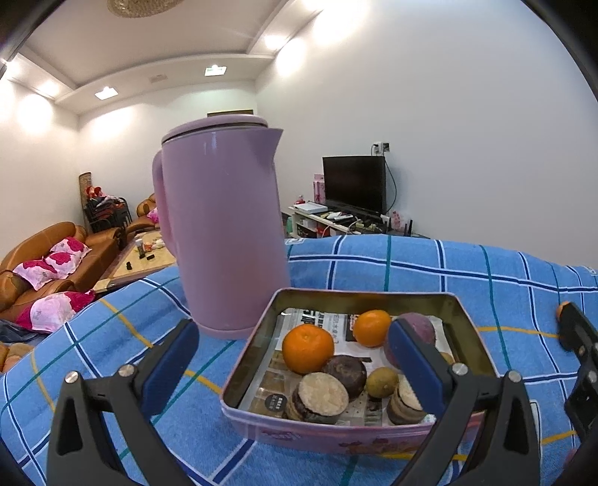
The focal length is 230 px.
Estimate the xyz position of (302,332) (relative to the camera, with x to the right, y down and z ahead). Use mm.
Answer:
(9, 66, 192)

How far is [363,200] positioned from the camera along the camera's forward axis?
176.1 cm

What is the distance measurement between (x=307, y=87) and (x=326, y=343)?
2906 millimetres

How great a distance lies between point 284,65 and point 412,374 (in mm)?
3669

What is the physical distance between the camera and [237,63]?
268.1 centimetres

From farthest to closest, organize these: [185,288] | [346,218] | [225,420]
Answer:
[346,218]
[185,288]
[225,420]

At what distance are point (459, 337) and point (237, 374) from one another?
21.2cm

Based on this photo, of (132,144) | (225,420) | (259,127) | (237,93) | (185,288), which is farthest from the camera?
(237,93)

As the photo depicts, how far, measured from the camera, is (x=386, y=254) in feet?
0.98

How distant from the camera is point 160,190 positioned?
0.24 meters

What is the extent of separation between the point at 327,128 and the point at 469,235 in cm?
172.5

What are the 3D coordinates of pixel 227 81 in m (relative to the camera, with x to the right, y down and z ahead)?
(-1.247, -3.340, 3.313)

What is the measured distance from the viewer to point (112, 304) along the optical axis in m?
0.25

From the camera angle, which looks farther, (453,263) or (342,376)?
(453,263)

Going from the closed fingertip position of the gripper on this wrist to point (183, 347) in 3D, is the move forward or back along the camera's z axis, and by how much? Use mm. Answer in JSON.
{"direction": "back", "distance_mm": 44}

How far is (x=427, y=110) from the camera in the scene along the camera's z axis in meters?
1.09

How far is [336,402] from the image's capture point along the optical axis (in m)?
0.13

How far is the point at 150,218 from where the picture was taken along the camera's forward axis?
2798mm

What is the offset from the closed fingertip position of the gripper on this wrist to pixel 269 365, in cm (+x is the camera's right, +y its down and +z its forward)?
(-2.2, 6.9, 6.9)

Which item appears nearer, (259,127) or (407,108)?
(259,127)

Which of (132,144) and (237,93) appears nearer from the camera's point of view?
(132,144)

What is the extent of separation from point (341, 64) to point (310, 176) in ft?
4.62

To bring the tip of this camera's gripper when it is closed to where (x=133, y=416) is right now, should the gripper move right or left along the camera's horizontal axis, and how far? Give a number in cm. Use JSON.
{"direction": "left", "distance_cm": 4.5}

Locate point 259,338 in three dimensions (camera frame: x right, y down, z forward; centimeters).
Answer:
(-2.9, 7.3, 19.3)

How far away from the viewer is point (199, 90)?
3.17 meters

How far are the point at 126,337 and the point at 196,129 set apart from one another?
0.24 meters

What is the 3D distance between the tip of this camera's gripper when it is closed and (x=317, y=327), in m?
0.08
